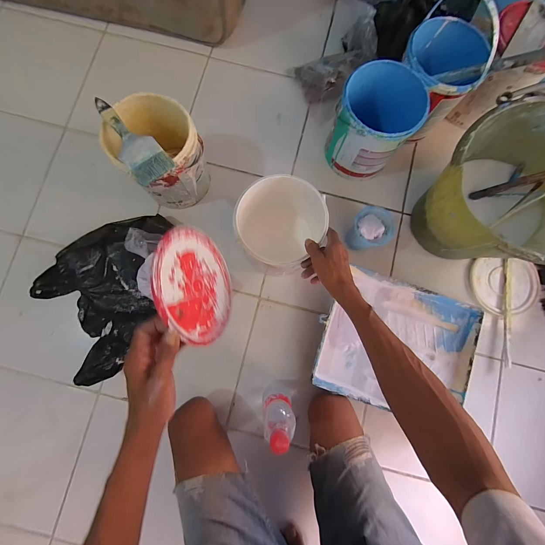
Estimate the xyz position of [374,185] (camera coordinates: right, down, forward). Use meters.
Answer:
(0.292, -0.247, 0.738)

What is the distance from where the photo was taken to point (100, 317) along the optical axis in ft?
2.109

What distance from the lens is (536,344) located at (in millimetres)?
681

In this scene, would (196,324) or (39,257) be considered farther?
(39,257)

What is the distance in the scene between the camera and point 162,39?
87.8cm

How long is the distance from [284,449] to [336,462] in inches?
5.84

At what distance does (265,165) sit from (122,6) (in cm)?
56.9

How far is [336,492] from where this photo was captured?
463 millimetres

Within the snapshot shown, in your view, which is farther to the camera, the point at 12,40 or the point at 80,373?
the point at 12,40

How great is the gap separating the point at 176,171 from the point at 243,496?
0.638 metres

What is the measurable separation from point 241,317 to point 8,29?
3.540ft

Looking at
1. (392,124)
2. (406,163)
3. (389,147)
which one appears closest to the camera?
(389,147)

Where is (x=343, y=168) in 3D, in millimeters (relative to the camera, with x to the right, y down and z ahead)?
(187, -275, 680)

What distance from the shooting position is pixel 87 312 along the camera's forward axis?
64.1 cm

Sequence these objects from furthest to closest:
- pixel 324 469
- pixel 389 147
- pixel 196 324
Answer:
pixel 389 147
pixel 324 469
pixel 196 324

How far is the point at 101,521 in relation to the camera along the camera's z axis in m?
0.274

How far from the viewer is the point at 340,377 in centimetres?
63.3

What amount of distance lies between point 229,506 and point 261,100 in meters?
0.946

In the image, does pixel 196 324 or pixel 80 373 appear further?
pixel 80 373

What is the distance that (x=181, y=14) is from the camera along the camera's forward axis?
2.191 ft

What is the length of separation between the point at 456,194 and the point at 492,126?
0.198m

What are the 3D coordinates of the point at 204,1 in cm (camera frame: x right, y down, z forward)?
(-16.7, -66.3, 63.1)

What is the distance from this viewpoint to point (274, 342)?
0.650m
